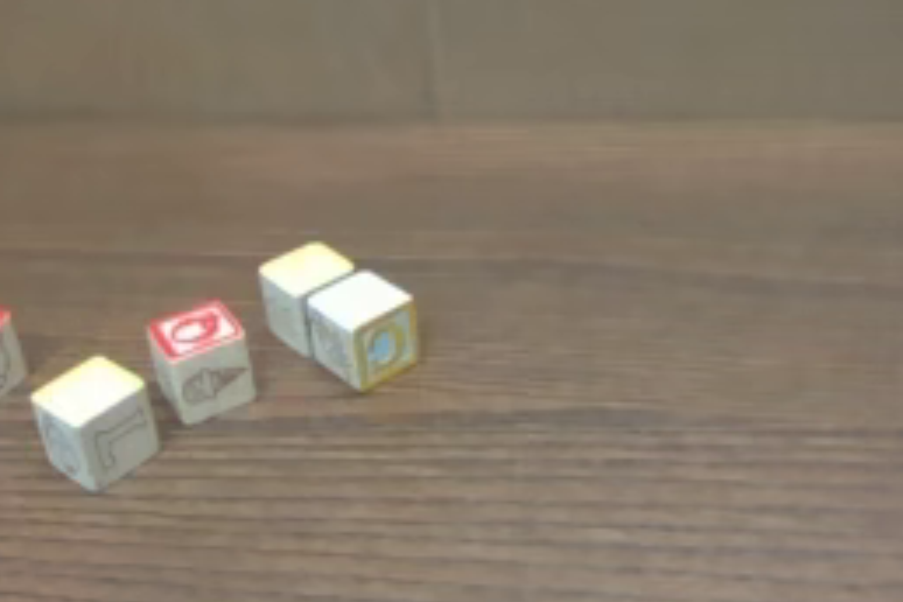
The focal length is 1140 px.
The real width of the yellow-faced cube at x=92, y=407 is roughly 3.9 cm.
